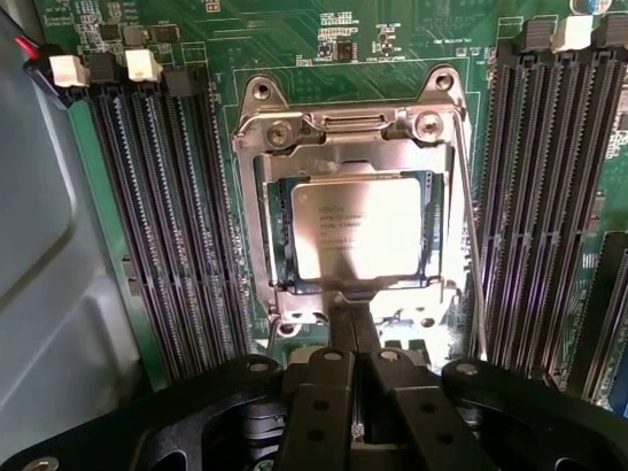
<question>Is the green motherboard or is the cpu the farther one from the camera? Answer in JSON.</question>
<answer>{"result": "cpu"}</answer>
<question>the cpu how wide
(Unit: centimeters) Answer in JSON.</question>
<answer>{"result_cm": 4.5}</answer>
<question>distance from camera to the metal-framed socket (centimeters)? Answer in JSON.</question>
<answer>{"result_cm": 14.2}</answer>
